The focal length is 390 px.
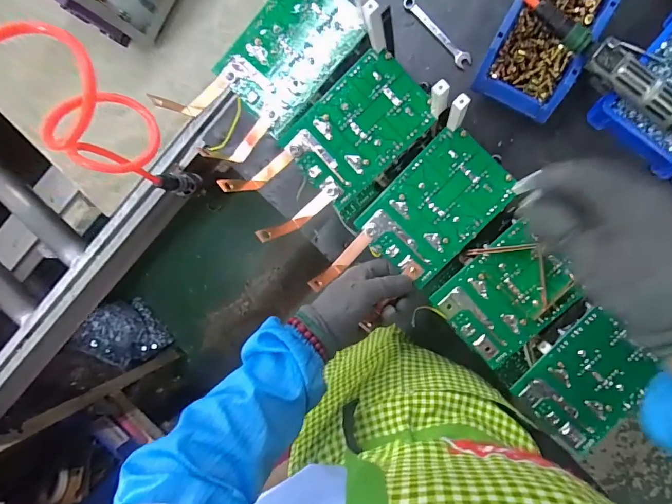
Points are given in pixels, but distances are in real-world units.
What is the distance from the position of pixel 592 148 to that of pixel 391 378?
0.431m

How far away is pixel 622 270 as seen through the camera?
231mm

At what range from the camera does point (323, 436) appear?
0.449 meters

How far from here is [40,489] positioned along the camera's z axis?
3.638 feet

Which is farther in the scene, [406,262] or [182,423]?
[406,262]

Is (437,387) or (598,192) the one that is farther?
(437,387)

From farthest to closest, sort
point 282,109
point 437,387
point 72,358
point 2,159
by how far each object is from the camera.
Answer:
1. point 72,358
2. point 2,159
3. point 282,109
4. point 437,387

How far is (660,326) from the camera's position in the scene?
225mm

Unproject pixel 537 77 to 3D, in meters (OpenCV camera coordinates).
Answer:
(0.269, -0.232, 0.492)

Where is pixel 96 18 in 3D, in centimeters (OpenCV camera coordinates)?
(-31.6, -31.2, 56.3)

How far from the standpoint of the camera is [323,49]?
465 millimetres

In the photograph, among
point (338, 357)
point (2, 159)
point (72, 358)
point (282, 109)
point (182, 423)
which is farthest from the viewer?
point (72, 358)

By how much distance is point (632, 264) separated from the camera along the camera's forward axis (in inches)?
8.96

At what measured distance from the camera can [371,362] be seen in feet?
1.783

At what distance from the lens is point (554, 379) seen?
42.2cm

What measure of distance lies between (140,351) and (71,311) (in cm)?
74.2

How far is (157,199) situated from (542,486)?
2.153 ft

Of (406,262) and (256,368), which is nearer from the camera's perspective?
(256,368)

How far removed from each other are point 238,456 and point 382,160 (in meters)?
0.330

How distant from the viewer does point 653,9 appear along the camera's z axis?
487 mm

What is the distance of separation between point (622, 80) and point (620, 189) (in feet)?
0.949

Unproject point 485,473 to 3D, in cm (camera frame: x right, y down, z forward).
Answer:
(9.2, 13.6, 23.1)

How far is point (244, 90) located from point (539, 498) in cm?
47.9
